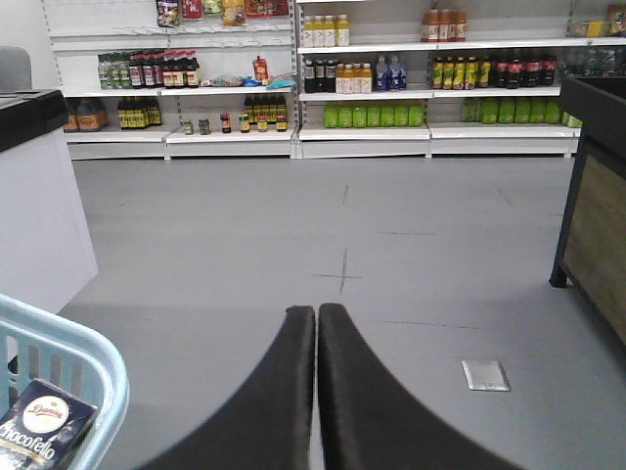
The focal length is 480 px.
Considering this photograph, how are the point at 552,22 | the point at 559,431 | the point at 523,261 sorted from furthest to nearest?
the point at 552,22 > the point at 523,261 > the point at 559,431

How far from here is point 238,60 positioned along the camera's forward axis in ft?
11.634

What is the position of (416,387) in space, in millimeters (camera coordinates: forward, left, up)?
(1394, -300, -484)

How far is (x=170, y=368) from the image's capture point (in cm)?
150.2

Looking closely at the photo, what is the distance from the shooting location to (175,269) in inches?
81.05

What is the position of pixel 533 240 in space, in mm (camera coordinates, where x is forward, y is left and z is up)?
(2170, -991, -96)

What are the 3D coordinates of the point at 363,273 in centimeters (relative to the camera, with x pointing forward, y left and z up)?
(196.8, -21.0, -22.3)

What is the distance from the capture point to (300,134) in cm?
339.0

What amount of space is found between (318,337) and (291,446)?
40mm

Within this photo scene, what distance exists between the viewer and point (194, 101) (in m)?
3.667

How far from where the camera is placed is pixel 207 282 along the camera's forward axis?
1.951 meters

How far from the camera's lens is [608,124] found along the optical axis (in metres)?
1.281

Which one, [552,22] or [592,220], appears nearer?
[592,220]

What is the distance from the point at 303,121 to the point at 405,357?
8.037 ft

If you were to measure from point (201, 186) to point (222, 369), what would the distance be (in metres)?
1.669

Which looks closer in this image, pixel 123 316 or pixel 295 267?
pixel 123 316

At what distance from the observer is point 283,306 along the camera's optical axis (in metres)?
1.776

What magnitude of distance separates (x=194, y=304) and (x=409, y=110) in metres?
2.196

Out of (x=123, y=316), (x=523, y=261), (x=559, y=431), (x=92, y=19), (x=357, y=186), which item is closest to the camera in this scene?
(x=559, y=431)

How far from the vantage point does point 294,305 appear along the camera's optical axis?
178.6cm

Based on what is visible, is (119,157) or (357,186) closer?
(357,186)

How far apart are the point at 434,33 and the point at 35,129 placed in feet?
8.780

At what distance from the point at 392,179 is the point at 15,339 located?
2.698m
